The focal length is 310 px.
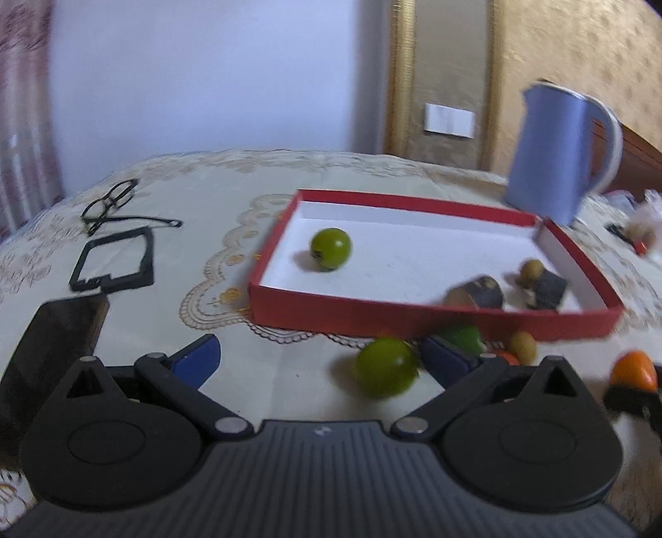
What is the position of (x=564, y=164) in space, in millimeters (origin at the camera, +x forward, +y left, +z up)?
(358, -383, 154)

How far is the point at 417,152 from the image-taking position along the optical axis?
2.953ft

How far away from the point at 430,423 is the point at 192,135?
3.419 feet

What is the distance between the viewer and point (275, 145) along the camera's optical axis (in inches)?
37.12

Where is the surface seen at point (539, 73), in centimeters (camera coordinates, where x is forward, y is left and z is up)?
(79.7, -83.9, 72.5)

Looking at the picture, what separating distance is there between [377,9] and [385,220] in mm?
854

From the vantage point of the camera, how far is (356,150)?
98.0 cm

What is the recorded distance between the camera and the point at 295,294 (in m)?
0.18

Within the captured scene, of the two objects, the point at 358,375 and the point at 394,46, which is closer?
the point at 358,375

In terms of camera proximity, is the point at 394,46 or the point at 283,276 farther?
the point at 394,46

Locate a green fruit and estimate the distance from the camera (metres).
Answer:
[387,366], 0.147 metres

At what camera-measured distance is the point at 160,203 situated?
1.310 feet

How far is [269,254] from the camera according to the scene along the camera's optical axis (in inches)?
9.22

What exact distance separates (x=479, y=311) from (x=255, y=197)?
335mm

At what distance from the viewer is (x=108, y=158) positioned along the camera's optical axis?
86.9 cm

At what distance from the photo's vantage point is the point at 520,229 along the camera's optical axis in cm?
32.9

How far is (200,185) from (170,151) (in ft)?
1.93

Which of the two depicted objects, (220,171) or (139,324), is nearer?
(139,324)
